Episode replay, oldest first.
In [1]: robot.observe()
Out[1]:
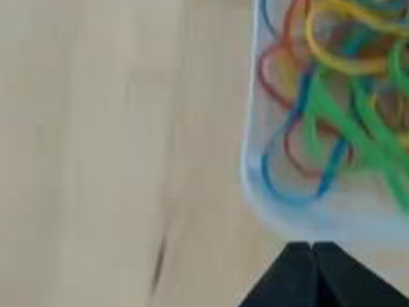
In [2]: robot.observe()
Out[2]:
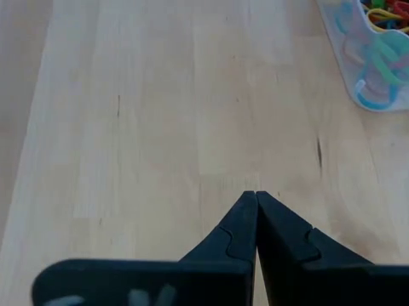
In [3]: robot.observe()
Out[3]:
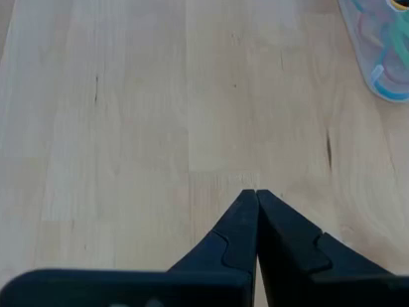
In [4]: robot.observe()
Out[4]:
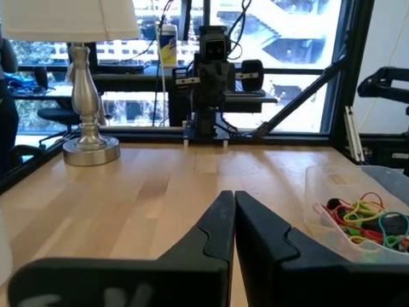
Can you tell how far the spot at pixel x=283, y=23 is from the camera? 321.5 centimetres
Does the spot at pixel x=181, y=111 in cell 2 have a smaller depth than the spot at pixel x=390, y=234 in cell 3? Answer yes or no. no
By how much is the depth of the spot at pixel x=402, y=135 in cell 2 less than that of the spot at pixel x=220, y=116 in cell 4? 58.9 centimetres
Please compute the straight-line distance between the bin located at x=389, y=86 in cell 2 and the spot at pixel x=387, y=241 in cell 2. 12.3 centimetres
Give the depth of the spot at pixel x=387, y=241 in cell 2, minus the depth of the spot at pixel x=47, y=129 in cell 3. -3.5 centimetres
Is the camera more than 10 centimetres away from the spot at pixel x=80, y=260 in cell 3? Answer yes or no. yes
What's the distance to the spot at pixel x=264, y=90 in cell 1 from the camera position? 26.8 centimetres
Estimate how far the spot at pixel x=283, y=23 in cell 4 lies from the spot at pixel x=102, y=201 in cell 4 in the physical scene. 336.1 centimetres
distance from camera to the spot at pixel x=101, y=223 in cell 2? 20.1 centimetres
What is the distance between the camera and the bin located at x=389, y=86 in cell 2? 21.5 centimetres
